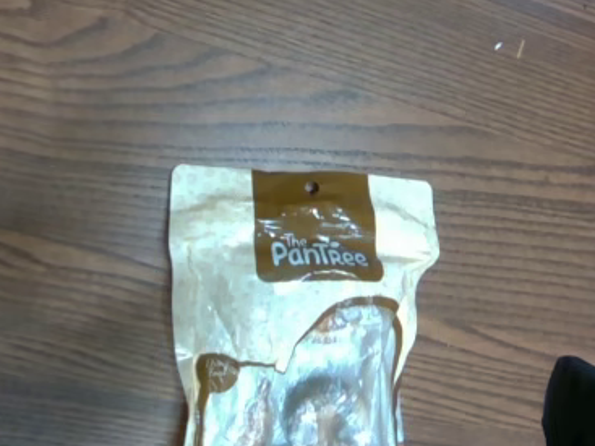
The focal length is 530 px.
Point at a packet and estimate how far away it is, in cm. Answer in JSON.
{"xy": [302, 247], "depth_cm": 29.6}
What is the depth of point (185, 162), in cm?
28.9
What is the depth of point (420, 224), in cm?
31.6
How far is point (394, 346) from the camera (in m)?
0.305
